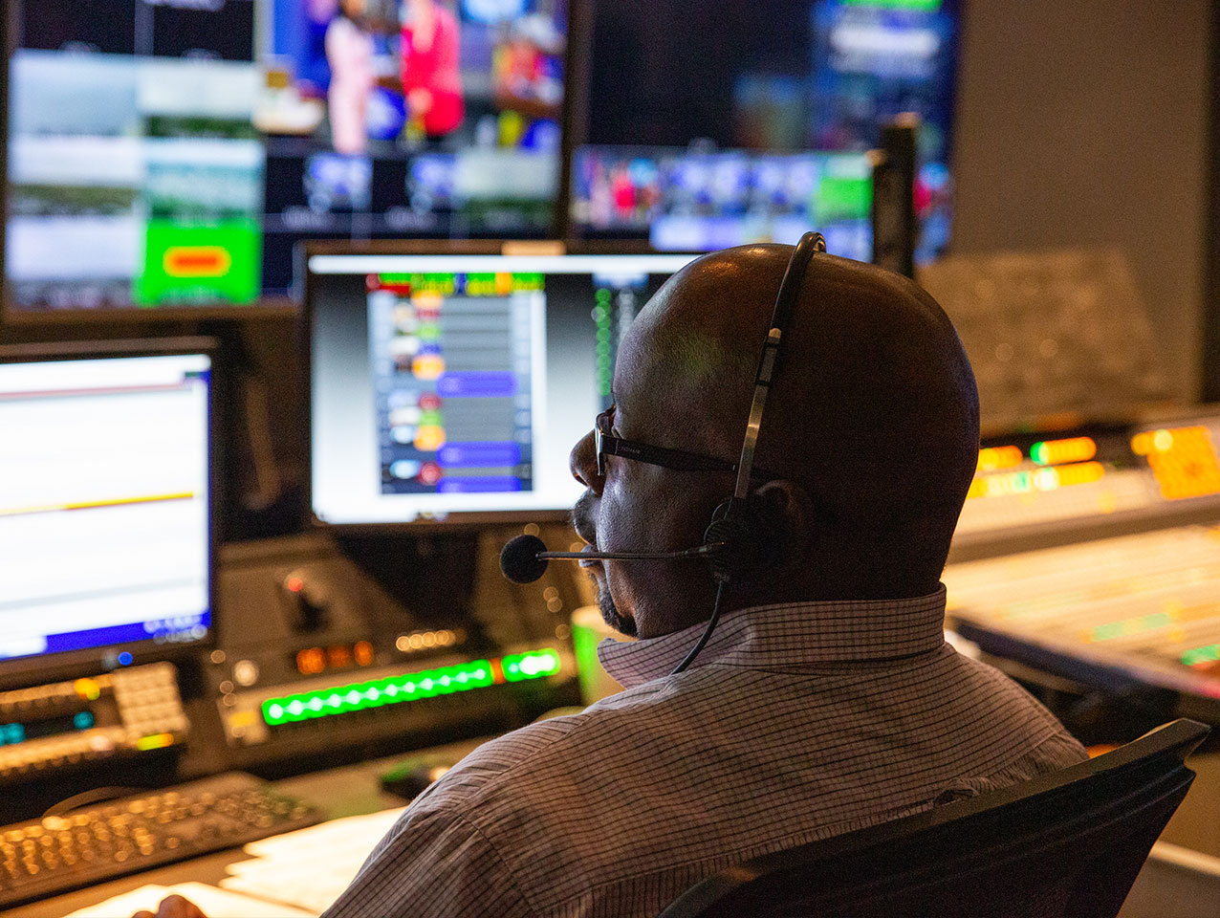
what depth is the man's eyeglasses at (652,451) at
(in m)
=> about 1.169 metres
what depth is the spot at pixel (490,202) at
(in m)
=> about 2.481 metres
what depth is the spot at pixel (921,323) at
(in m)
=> about 1.123 metres
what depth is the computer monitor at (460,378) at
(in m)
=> about 1.886 metres
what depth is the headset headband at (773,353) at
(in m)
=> about 1.099 metres
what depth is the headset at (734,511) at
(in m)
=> about 1.105 metres
